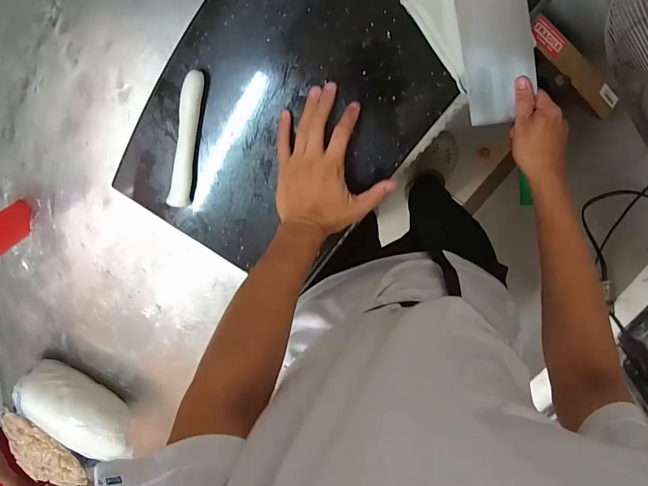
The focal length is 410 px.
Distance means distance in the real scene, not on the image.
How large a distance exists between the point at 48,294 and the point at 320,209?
1.836 ft

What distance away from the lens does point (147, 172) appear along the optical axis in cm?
49.5

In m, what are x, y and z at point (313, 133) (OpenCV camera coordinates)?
(-0.013, -0.121, 0.439)

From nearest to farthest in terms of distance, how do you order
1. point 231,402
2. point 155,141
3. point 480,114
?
1. point 231,402
2. point 480,114
3. point 155,141

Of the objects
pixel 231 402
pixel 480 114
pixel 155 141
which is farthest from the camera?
pixel 155 141

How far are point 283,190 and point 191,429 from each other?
0.980 feet

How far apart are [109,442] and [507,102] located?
0.874 meters

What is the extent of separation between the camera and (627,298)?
55.2 centimetres

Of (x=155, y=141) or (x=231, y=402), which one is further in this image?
(x=155, y=141)

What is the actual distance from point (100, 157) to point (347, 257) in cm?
83.0

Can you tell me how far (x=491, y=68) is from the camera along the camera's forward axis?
0.408 meters

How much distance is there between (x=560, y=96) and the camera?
0.841 meters

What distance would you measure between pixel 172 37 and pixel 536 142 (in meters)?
0.454

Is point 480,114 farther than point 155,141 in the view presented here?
No

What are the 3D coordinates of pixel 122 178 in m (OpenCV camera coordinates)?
(-0.282, -0.093, 0.509)

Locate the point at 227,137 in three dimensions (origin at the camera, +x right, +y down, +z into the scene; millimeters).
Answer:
(-120, -130, 478)

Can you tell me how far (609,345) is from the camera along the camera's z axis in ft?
1.070

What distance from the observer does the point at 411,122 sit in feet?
1.489

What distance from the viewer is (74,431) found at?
0.619 meters

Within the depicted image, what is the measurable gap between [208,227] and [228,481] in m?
0.376

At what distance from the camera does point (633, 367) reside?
0.532 metres

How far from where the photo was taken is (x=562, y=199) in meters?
0.376

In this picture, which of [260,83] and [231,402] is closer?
[231,402]
